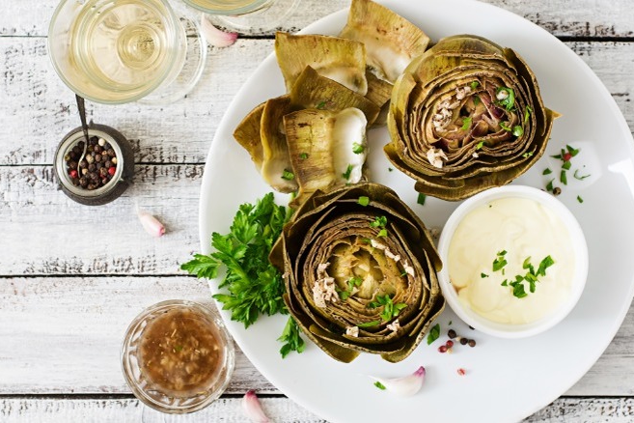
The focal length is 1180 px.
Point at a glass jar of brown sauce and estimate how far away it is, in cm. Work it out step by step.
Pixel: (178, 356)
Edge pixels: (177, 412), (178, 300)
Size in the image = √((178 − 177)² + (412 − 300)²) = 112 px
True size ≈ 6.5 cm
Depth = focal length × true size ÷ size in the image = 1180 × 6.5 ÷ 112 = 68.5 cm
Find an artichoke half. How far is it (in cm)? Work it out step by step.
Pixel: (359, 273)
Edge pixels: (318, 192), (403, 358)
Size in the image = √((403 − 318)² + (358 − 192)²) = 186 px
True size ≈ 9.7 cm
Depth = focal length × true size ÷ size in the image = 1180 × 9.7 ÷ 186 = 61.5 cm
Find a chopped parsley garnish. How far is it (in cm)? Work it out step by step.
Pixel: (248, 265)
Edge pixels: (242, 205), (283, 350)
Size in the image = √((283 − 242)² + (350 − 205)²) = 151 px
True size ≈ 8.2 cm
Depth = focal length × true size ÷ size in the image = 1180 × 8.2 ÷ 151 = 64.1 cm
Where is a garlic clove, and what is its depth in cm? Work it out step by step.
Pixel: (404, 383)
Edge pixels: (372, 378), (424, 380)
Size in the image = √((424 − 372)² + (380 − 378)²) = 52 px
True size ≈ 2.9 cm
Depth = focal length × true size ÷ size in the image = 1180 × 2.9 ÷ 52 = 65.8 cm
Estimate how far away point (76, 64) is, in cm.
67.2
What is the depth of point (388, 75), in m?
0.65
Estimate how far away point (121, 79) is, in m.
0.68
